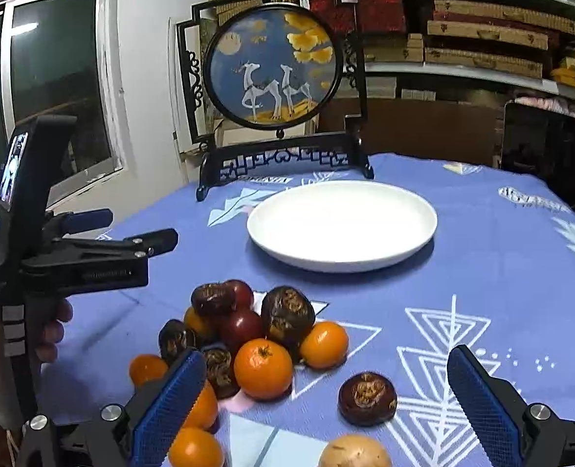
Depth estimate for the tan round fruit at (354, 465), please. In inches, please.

around 4.8 inches

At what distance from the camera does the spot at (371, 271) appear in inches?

around 13.0 inches

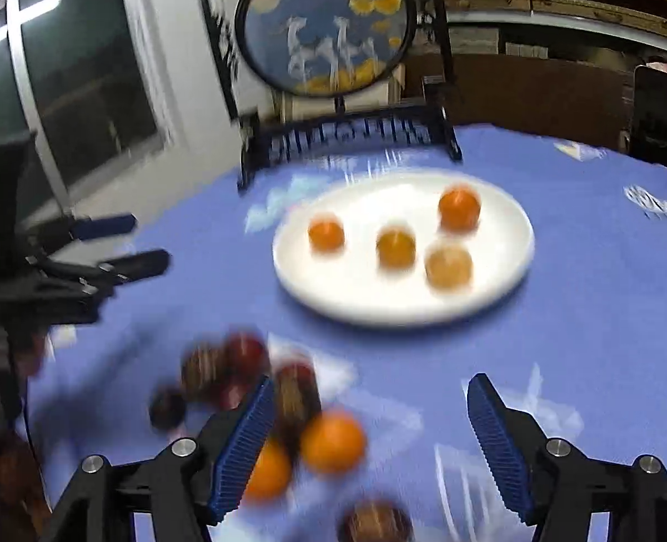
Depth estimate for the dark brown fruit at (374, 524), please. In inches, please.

around 5.5 inches

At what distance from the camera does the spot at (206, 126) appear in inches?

around 54.8 inches

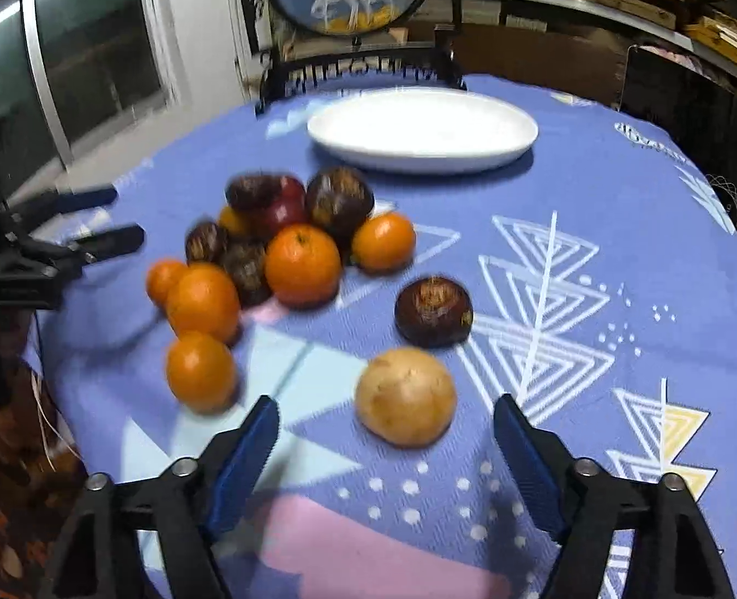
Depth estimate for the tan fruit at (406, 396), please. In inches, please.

around 4.8 inches

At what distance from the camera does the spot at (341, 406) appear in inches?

around 6.0 inches

